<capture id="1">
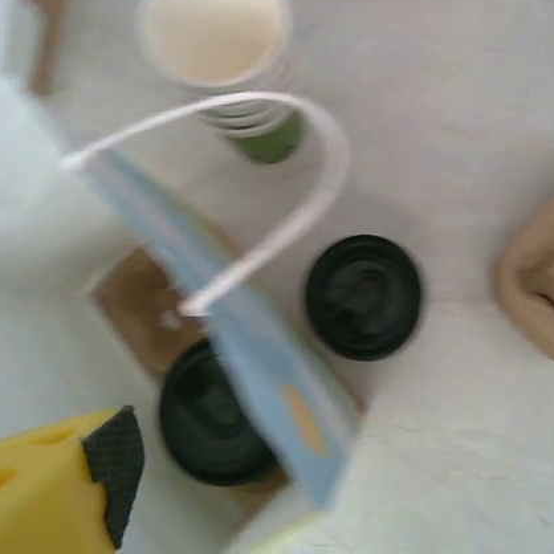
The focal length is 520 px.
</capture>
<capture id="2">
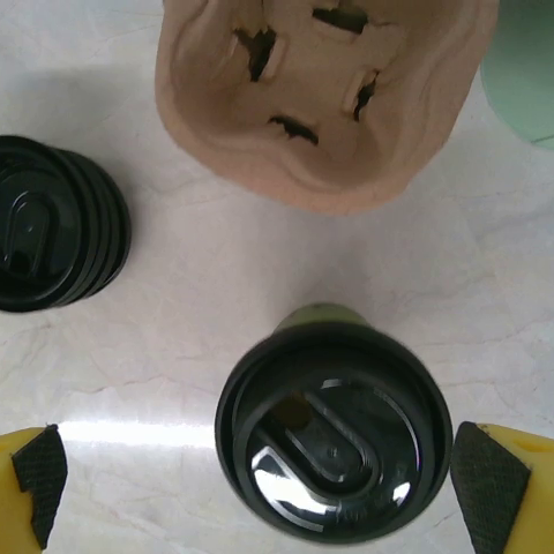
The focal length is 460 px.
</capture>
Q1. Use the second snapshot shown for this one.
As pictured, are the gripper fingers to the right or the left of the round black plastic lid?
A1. right

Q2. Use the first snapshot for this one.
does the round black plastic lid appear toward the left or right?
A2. right

